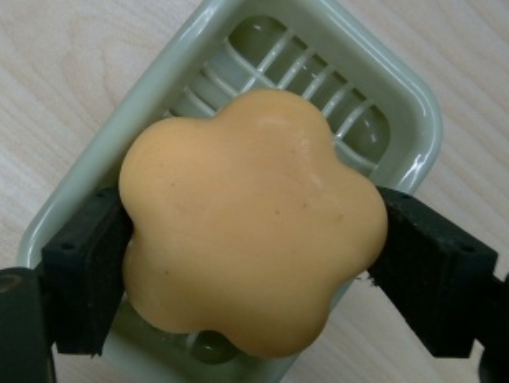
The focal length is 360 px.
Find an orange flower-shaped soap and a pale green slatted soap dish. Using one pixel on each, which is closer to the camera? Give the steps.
Orange flower-shaped soap: pixel (258, 217), depth ~ 7.3 cm
Pale green slatted soap dish: pixel (271, 38), depth ~ 11.8 cm
Compare the depths: 7.3 < 11.8
Answer: orange flower-shaped soap
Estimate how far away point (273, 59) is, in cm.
11.8
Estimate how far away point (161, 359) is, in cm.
11.4
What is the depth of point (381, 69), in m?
0.109
